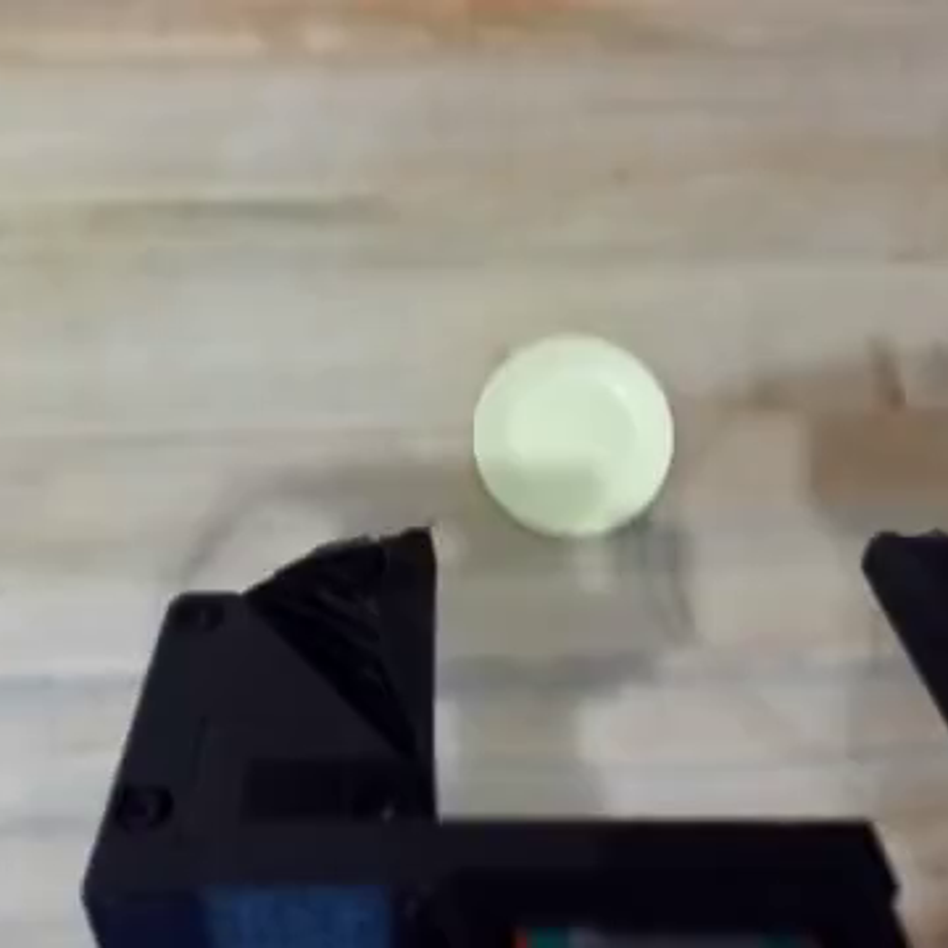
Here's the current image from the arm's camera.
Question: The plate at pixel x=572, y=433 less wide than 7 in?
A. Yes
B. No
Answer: A. Yes

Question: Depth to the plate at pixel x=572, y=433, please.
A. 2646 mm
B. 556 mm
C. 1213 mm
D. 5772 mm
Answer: B. 556 mm

